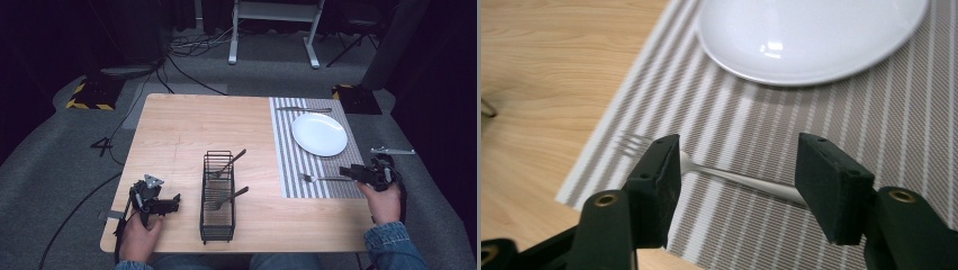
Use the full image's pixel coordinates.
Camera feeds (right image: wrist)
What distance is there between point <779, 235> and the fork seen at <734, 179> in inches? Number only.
2.0
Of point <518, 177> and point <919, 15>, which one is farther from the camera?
point <518, 177>
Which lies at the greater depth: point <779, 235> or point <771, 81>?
point <771, 81>
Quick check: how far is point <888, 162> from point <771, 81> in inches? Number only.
4.0
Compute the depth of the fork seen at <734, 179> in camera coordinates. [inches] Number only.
7.4
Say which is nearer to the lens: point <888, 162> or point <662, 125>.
point <888, 162>
